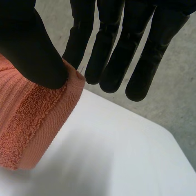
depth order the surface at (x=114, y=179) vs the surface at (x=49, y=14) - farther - the surface at (x=49, y=14)
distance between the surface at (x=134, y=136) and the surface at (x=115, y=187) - 9 inches
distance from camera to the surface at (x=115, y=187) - 9 inches
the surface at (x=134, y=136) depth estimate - 17 inches
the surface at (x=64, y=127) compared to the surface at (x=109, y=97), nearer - the surface at (x=64, y=127)
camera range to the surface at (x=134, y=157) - 13 inches
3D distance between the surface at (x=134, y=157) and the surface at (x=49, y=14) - 24 inches
